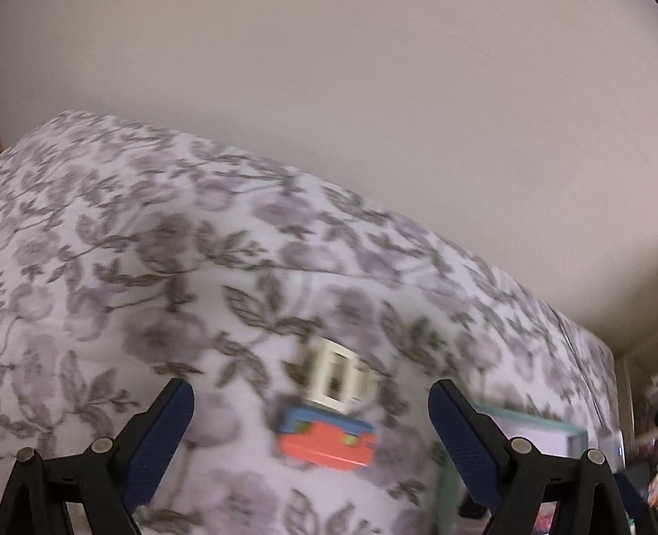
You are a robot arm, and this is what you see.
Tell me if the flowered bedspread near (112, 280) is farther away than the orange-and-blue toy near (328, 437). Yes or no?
yes
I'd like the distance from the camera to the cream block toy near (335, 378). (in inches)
It's about 8.7 in away.
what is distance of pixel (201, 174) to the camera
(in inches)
Its depth is about 14.3 in.
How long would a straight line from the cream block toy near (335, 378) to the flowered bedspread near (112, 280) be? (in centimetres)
The distance is about 22.7 cm.
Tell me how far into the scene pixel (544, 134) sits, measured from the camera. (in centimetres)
Estimated at 28.4 cm.
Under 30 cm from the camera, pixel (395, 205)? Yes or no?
no
